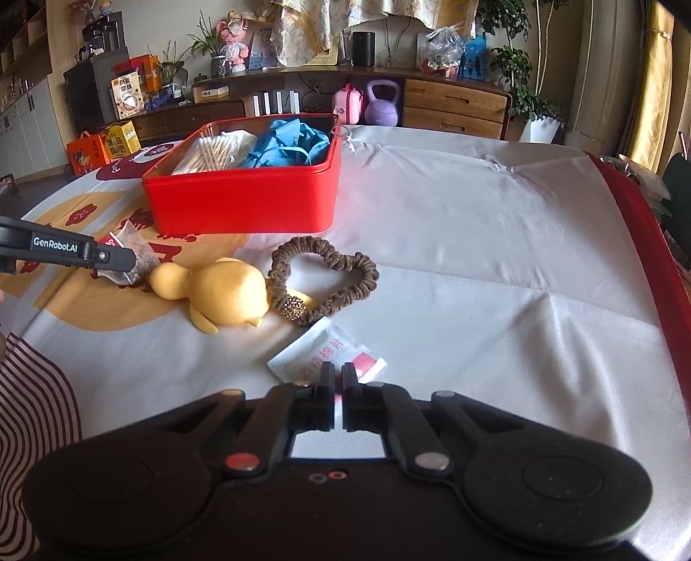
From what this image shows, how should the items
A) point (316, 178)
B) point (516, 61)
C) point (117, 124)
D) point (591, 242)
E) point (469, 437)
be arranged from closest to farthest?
point (469, 437) < point (316, 178) < point (591, 242) < point (516, 61) < point (117, 124)

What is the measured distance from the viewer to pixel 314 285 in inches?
8.67

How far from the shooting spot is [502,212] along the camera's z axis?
304 millimetres

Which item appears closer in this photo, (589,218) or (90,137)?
(589,218)

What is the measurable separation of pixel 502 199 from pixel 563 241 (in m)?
0.09

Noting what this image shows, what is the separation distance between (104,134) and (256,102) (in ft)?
3.63

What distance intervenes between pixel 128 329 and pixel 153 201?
12.5 centimetres

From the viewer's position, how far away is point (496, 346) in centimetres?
18.3

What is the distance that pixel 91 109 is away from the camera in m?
1.49

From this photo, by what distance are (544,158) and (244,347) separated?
460mm

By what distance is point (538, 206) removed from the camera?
31.6cm

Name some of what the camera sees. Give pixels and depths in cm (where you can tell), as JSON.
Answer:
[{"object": "brown scrunchie", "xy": [324, 276], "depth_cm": 22.5}, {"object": "striped sleeve", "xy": [30, 409]}, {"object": "yellow duck toy", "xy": [215, 294], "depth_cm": 17.9}, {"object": "white cloth", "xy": [475, 241], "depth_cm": 26.6}, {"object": "red tin", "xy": [242, 199], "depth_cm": 25.0}]

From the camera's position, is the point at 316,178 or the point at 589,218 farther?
the point at 589,218

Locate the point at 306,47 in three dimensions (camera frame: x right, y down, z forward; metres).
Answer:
(-0.170, -1.329, 1.357)

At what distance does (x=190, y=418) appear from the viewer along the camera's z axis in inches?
2.94

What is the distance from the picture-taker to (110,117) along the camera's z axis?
1575 mm

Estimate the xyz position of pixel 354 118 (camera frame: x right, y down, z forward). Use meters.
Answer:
(0.082, -0.876, 1.439)

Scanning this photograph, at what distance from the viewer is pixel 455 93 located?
1198 millimetres
